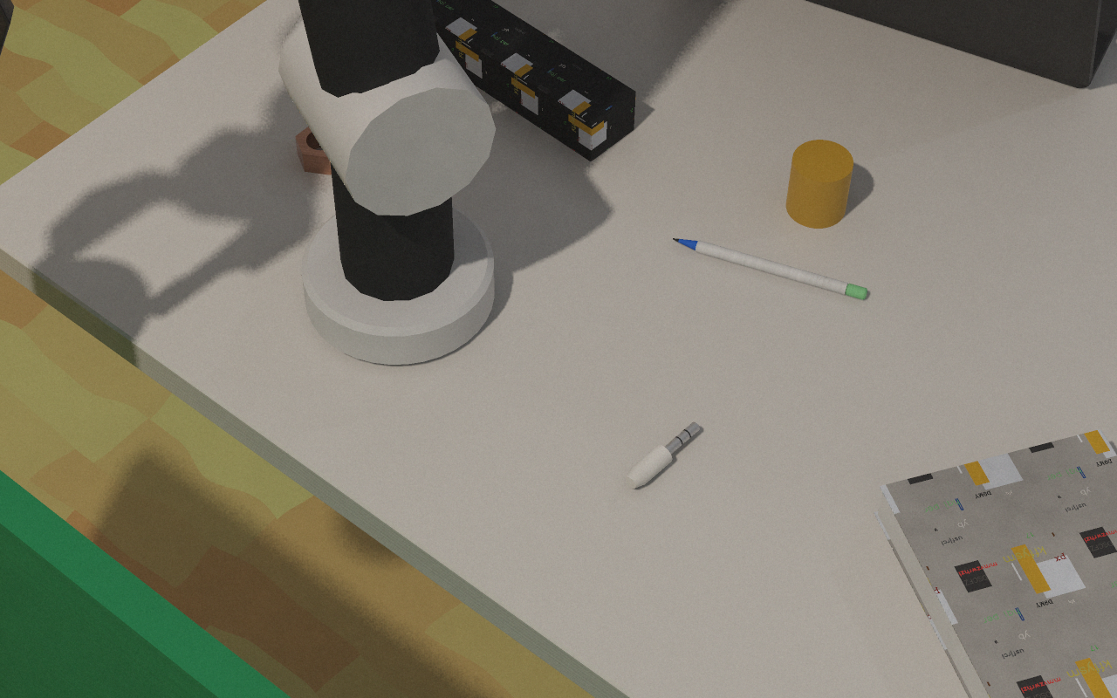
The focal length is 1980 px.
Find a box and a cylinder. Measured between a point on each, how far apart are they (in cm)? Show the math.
Box: at (537, 76), depth ≈ 136.4 cm
Cylinder: at (818, 183), depth ≈ 129.3 cm
Difference across the image ≈ 20.2 cm
Depth difference = 136.4 − 129.3 = 7.1 cm
Straight-line distance = √(difference across the image² + depth difference²) = √(20.2² + 7.1²) = 21.4 cm
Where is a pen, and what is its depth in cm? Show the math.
Position in the image: (776, 268)
Edges: (673, 239), (866, 294)
Apparent size = √((866 − 673)² + (294 − 239)²) = 201 px
Real size ≈ 13.2 cm
Distance from the camera = focal length × real size ÷ apparent size = 1980 × 13.2 ÷ 201 = 130.0 cm
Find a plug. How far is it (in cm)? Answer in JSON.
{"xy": [658, 458], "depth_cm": 118.2}
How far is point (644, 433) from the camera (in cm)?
121.0
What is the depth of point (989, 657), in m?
1.078
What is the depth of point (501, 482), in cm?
118.5
